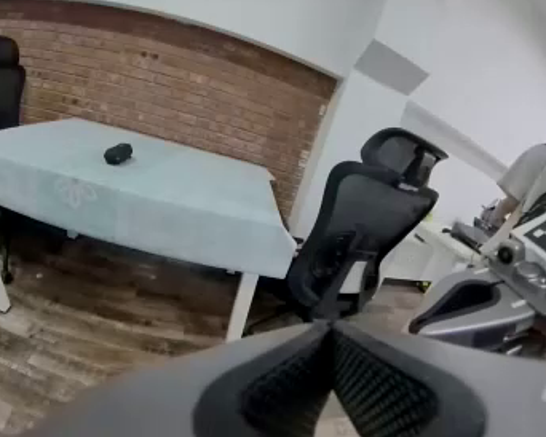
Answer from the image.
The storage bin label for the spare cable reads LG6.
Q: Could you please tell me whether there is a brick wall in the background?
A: Yes, there is a brick wall in the background.
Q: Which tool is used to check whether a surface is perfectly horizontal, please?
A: A spirit level
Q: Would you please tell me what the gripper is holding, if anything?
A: Nothing
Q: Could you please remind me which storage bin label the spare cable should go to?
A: The spare cable should go to the bin labelled LG6.
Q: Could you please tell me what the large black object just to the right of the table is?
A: An office chair
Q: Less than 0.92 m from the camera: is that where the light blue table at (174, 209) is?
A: Yes.
